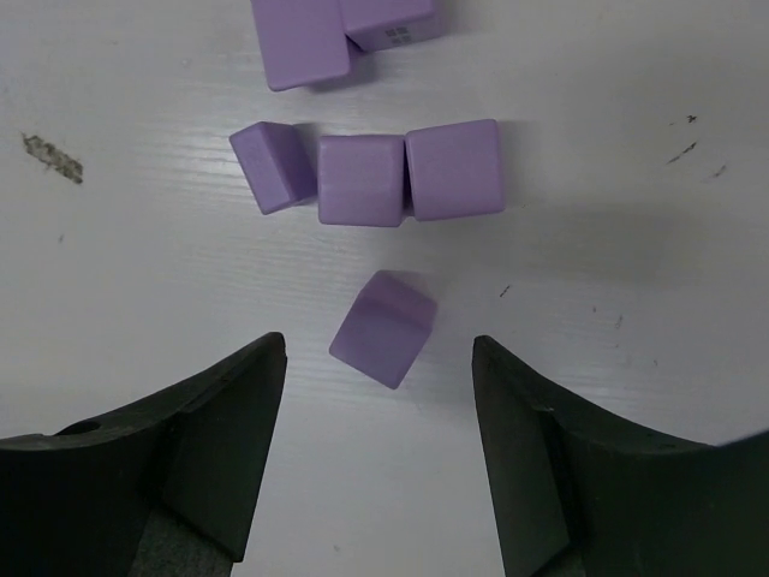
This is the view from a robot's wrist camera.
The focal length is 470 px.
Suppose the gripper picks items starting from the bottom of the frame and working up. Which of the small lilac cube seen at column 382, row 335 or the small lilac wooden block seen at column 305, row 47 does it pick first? the small lilac cube
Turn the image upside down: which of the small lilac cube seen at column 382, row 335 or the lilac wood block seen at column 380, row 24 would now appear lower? the lilac wood block
